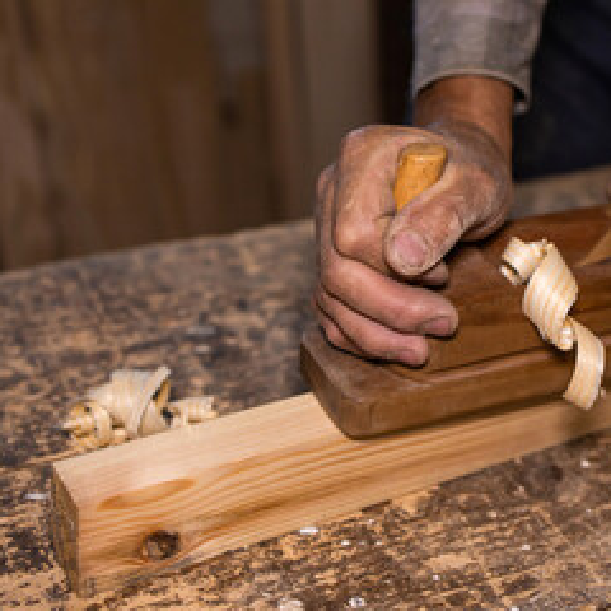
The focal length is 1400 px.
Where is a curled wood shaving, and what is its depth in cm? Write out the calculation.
Pixel: (556, 311)
Opposite edges: (515, 238), (596, 398)
Size in the image = √((596 − 515)² + (398 − 238)²) = 179 px
Actual size ≈ 7.8 cm
Depth = focal length × actual size / size in the image = 1400 × 7.8 / 179 = 61.0 cm
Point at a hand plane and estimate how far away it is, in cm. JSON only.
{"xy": [495, 301], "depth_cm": 60.9}
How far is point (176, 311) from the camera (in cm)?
74.8
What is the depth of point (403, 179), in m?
0.592
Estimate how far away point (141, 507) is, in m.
0.577
